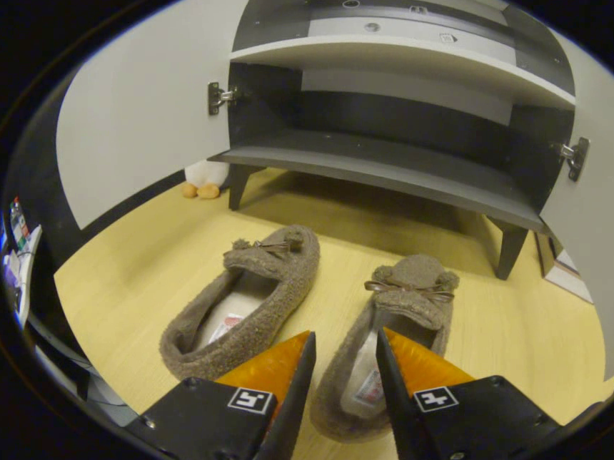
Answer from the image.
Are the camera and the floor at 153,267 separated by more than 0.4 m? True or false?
false
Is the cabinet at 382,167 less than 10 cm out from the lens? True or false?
false
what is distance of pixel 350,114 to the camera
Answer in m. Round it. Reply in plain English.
The depth of pixel 350,114 is 0.44 m.
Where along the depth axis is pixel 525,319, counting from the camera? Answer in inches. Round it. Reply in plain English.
The depth of pixel 525,319 is 7 in.
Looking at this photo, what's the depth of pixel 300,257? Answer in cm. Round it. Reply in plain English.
Seen from the camera, pixel 300,257 lies at a depth of 21 cm.
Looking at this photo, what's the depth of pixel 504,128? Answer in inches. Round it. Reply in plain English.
In this image, the depth of pixel 504,128 is roughly 11 in.
